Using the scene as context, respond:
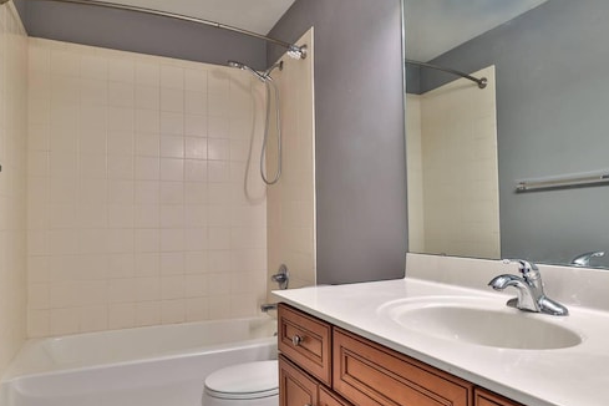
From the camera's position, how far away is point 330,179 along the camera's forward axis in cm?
207

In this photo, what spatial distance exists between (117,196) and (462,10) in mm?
2231

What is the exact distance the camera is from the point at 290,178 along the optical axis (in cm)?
254

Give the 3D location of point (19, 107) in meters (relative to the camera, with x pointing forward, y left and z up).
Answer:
(2.22, 1.54, 0.51)

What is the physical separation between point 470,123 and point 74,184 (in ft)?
7.58

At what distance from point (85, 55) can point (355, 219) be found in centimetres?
202

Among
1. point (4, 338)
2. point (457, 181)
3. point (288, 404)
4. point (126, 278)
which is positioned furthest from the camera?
point (126, 278)

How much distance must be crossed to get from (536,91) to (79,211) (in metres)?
2.52

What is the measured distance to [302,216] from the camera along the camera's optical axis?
2394 mm

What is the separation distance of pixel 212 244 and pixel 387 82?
5.67ft

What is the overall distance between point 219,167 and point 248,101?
54 cm

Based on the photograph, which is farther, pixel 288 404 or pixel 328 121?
pixel 328 121

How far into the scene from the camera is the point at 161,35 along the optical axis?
2767 millimetres

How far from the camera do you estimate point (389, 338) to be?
754 millimetres

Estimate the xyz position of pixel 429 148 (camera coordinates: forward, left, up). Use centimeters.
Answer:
(149, -48, 21)

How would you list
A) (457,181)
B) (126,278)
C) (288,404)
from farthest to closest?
1. (126,278)
2. (457,181)
3. (288,404)

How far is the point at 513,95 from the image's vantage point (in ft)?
3.94

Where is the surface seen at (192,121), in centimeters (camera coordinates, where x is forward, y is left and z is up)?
(280, 78, 56)

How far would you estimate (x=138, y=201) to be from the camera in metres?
2.65

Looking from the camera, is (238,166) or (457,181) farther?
(238,166)

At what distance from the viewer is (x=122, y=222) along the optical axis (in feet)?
8.54

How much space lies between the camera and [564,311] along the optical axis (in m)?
0.89

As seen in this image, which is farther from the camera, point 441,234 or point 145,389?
point 145,389
